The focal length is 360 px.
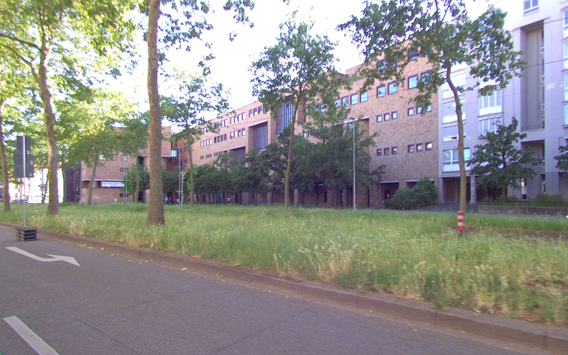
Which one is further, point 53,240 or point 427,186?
point 427,186

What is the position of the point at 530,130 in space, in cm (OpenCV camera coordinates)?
(2420, -448, 3479)

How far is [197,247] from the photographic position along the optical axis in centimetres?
826

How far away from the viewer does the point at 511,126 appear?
113ft

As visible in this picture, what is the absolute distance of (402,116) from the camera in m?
44.3

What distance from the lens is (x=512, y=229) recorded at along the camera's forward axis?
12925mm

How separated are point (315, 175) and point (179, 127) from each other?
46.6 feet

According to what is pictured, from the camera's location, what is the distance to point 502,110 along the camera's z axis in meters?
35.0

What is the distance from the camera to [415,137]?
42.9 meters

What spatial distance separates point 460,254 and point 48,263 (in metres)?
9.21

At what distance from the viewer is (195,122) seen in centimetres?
3281

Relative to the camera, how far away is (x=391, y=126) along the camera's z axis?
150ft

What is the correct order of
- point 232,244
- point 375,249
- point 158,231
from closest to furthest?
point 375,249 < point 232,244 < point 158,231

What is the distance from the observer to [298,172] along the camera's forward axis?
40.2m

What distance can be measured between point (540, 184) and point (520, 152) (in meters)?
3.65

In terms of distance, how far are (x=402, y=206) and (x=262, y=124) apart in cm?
3911

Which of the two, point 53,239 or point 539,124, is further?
point 539,124

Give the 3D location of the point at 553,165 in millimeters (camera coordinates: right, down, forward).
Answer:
(24005, -994, 31423)

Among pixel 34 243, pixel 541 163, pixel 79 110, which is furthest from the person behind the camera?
pixel 79 110

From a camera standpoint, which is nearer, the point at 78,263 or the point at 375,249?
the point at 375,249

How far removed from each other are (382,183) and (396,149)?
4611mm

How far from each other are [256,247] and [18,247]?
900 centimetres

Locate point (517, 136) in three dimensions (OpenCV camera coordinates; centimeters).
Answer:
(2239, -379, 3398)
